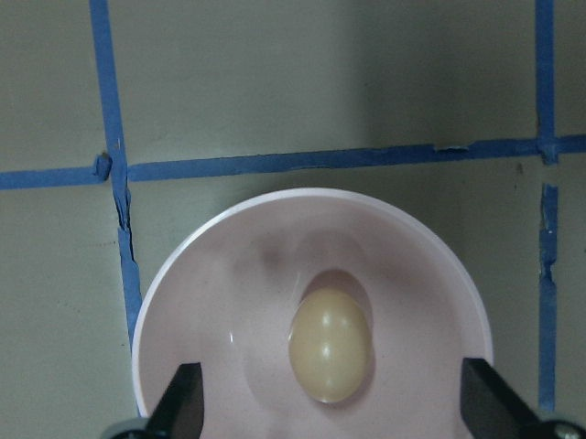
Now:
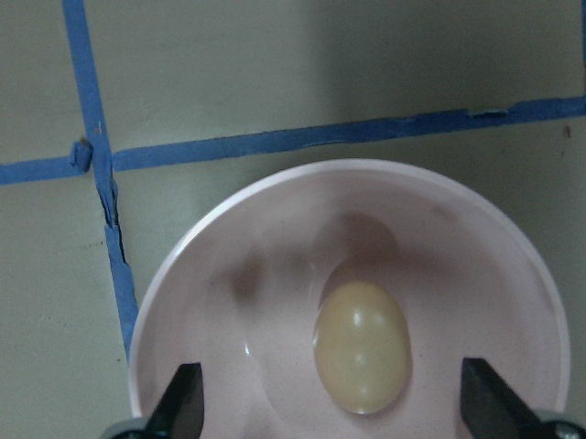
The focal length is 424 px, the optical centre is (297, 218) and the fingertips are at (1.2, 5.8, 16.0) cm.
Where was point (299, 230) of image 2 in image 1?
[283, 242]
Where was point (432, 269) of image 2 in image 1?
[395, 281]
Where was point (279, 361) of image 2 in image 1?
[260, 353]
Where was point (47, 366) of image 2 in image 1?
[61, 346]
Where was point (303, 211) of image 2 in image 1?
[287, 226]
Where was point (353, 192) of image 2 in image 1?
[330, 213]
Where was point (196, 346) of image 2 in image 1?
[189, 336]
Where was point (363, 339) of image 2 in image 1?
[330, 339]
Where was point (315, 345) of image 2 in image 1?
[289, 340]
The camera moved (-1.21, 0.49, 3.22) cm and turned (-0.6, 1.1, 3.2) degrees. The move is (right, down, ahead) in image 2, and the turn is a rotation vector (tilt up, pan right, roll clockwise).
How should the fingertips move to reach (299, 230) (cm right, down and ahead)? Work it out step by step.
In image 1: (283, 242)
Lens distortion: small
With the camera's turn undone = (283, 242) rotated by (0.6, -1.1, -3.2) degrees = (276, 239)
Shift in x = 276 - 299 = -23 px
Pixels from centre = 276 - 297 = -21 px
Depth = (focal length * move right - pixels from centre * move ahead) / shift = (424 * (-1.21) - (-21) * 3.22) / (-23) = (-513.04 - (-67.62)) / (-23) = -445.42 / (-23) = 19.4 cm
Right of the camera = (x - centre x) * depth / focal length = (299 - 297) * 19.4 / 424 = 0.1 cm
Down from the camera = (y - centre y) * depth / focal length = (230 - 218) * 19.4 / 424 = 0.5 cm
Offset = (right, down, depth) - fingertips = (0.1, 0.5, 19.4) - (1.2, 5.8, 16.0) = (-1.1, -5.3, 3.4) cm
Between the fingers? no
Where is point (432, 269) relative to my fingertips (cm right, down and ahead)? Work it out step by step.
In image 1: (395, 281)
Lens distortion: small
With the camera's turn undone = (395, 281) rotated by (0.6, -1.1, -3.2) degrees = (390, 271)
Shift in x = 390 - 432 = -42 px
Pixels from centre = 390 - 297 = 93 px
Depth = (focal length * move right - pixels from centre * move ahead) / shift = (424 * (-1.21) - 93 * 3.22) / (-42) = (-513.04 - 299.46) / (-42) = -812.5 / (-42) = 19.3 cm
Right of the camera = (x - centre x) * depth / focal length = (432 - 297) * 19.3 / 424 = 6.1 cm
Down from the camera = (y - centre y) * depth / focal length = (269 - 218) * 19.3 / 424 = 2.3 cm
Offset = (right, down, depth) - fingertips = (6.1, 2.3, 19.3) - (1.2, 5.8, 16.0) = (4.9, -3.5, 3.3) cm
Between the fingers? no
